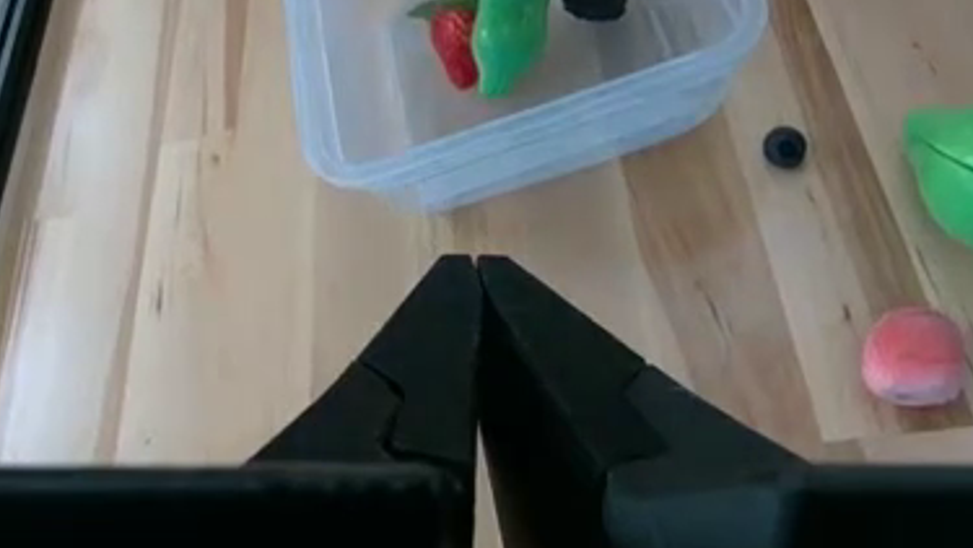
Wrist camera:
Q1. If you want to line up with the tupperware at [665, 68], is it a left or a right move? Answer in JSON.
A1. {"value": "right"}

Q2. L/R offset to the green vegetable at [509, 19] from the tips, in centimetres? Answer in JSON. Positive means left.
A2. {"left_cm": -2.8}

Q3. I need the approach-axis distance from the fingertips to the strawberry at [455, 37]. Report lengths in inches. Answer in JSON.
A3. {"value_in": 10.3}

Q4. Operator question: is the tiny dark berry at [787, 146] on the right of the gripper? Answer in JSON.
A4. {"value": true}

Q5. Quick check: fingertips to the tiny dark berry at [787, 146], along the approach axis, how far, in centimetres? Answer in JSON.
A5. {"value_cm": 19.6}

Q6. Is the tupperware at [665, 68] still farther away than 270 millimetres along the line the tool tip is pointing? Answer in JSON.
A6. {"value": false}

